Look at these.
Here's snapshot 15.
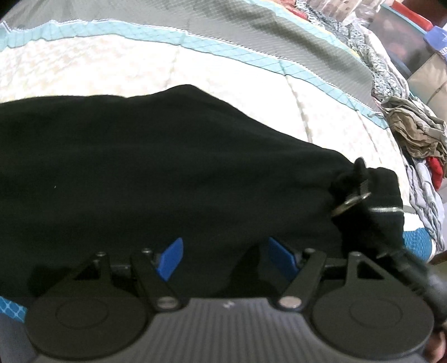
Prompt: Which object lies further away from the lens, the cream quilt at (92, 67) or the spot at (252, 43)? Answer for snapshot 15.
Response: spot at (252, 43)

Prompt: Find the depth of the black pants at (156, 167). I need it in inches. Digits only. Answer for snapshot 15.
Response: 6.5

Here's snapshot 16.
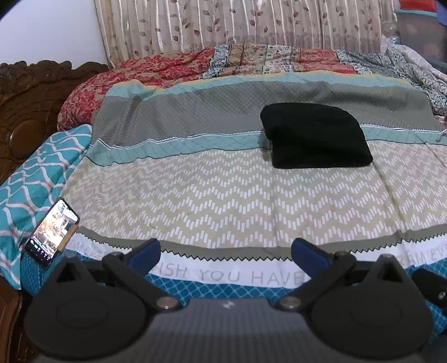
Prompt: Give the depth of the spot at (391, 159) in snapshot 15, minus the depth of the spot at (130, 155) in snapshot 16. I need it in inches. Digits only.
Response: -6.1

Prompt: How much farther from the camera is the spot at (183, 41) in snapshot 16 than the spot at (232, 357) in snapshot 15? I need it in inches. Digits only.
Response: 37.7

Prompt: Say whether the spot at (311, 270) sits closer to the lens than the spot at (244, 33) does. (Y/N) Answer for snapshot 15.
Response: Y

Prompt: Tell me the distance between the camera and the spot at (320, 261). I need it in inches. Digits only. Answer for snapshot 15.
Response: 3.3

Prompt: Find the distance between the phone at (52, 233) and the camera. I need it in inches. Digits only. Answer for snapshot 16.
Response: 11.9

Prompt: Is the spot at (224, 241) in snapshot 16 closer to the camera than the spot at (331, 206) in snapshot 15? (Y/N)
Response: N

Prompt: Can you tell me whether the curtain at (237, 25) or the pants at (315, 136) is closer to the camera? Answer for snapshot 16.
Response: pants

